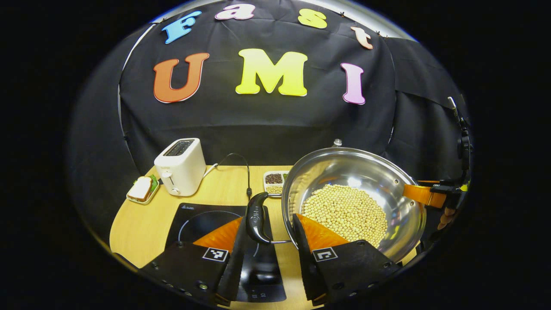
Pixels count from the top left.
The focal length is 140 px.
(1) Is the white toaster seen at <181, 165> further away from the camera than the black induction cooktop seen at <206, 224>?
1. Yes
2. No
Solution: 1
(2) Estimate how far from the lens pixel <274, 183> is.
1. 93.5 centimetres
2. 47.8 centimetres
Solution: 2
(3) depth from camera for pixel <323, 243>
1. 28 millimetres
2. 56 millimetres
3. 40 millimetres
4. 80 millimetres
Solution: 4
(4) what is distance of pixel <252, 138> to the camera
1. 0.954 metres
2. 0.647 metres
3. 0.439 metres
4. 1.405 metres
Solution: 2
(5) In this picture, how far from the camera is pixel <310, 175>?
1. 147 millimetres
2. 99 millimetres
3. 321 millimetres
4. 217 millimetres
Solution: 4
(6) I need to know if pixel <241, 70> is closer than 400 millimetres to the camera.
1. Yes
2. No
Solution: 2
